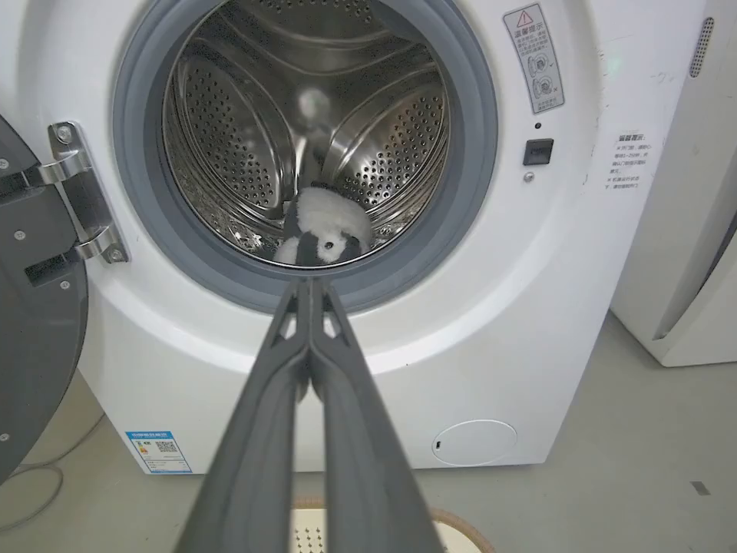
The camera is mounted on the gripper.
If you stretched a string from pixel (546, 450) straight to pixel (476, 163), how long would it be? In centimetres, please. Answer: Around 43.8 centimetres, point to point.
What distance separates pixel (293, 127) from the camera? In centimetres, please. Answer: 64.0 centimetres.
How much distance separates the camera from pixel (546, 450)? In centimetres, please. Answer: It's about 56.2 centimetres away.
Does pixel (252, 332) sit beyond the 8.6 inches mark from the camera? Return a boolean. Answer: true
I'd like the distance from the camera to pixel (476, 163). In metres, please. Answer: 0.339 metres or so.
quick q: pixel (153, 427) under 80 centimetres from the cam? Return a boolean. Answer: true
